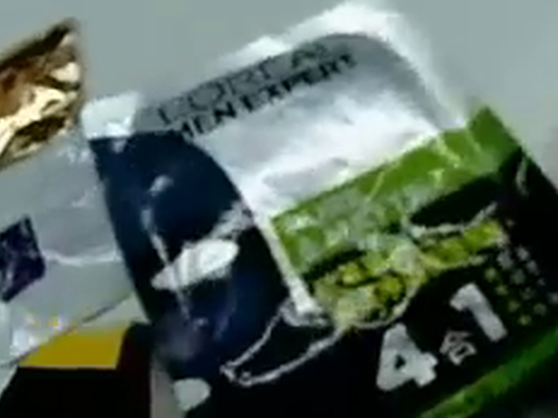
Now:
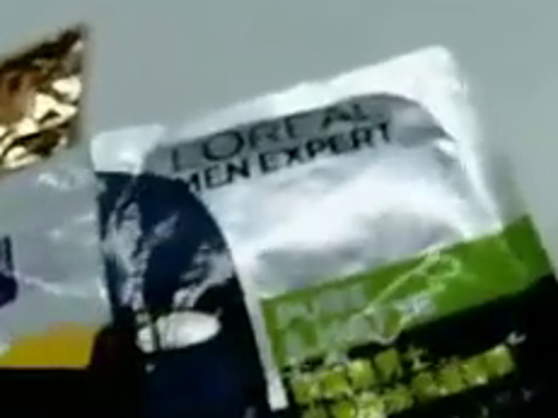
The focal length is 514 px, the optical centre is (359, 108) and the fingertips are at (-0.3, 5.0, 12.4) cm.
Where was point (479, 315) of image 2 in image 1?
[466, 195]
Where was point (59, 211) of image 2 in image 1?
[75, 185]
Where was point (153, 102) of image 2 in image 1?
[135, 70]
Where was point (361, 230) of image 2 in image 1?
[344, 143]
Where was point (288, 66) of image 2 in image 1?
[251, 24]
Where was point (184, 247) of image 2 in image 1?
[189, 188]
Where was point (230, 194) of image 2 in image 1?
[223, 134]
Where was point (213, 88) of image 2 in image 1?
[189, 51]
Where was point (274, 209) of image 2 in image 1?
[265, 139]
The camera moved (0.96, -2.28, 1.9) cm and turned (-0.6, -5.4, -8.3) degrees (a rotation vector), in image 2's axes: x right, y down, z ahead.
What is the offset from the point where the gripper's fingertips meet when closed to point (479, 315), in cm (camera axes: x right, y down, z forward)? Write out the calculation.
In image 1: (466, 195)
Lens distortion: too large to triangulate
Depth by eye ≈ 11.7 cm
Right of the camera ≈ 3.0 cm
Down from the camera ≈ 5.1 cm
From the fingertips = (right, down, depth) - fingertips = (3.0, 5.1, 11.7) - (-0.3, 5.0, 12.4) = (3.3, 0.1, -0.7) cm
If I closed now, would that point be between the fingertips? maybe
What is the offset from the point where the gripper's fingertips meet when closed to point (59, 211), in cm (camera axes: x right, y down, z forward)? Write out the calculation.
In image 1: (75, 185)
Lens distortion: too large to triangulate
Depth by eye ≈ 13.8 cm
Right of the camera ≈ -9.4 cm
Down from the camera ≈ 3.2 cm
From the fingertips = (right, down, depth) - fingertips = (-9.4, 3.2, 13.8) - (-0.3, 5.0, 12.4) = (-9.1, -1.8, 1.4) cm
If I closed now, would that point be between the fingertips? no
